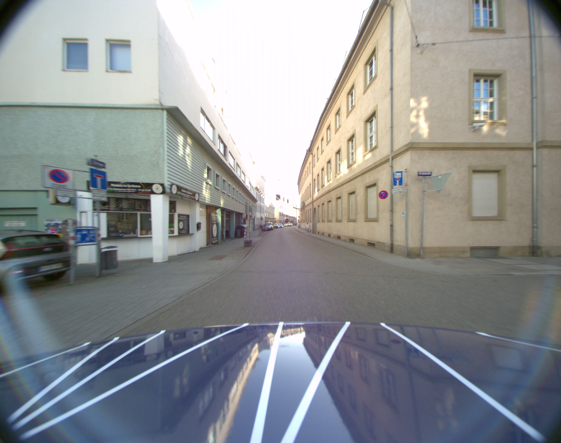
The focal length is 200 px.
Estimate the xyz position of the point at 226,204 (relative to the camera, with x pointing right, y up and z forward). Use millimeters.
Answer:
(-4897, 1670, 17383)

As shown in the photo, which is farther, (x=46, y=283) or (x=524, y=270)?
(x=524, y=270)

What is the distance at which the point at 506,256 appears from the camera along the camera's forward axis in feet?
28.4

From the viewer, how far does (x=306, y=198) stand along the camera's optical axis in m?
39.2

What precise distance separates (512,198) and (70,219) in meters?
18.5

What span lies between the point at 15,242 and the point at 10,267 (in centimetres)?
67

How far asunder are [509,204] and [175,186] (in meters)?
14.7

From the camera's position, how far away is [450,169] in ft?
27.9

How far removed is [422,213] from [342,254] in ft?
13.7

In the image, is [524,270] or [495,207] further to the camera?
[495,207]

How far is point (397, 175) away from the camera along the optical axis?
8476 millimetres

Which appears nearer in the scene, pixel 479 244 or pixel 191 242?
pixel 479 244

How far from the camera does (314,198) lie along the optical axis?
2988cm

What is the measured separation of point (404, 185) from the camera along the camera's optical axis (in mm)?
8869

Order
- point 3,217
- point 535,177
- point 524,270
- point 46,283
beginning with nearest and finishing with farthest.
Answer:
point 46,283 → point 524,270 → point 3,217 → point 535,177

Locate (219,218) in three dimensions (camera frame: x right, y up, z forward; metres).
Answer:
(-5.11, 0.46, 16.31)

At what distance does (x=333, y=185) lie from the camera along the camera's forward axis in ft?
63.0

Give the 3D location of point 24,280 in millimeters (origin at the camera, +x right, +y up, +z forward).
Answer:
(-5958, -1319, 4566)

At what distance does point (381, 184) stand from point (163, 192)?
34.9 feet

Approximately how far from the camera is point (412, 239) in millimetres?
8485

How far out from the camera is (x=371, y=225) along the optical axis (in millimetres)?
11911

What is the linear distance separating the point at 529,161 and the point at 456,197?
370 centimetres

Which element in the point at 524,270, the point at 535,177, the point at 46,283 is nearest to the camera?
the point at 46,283
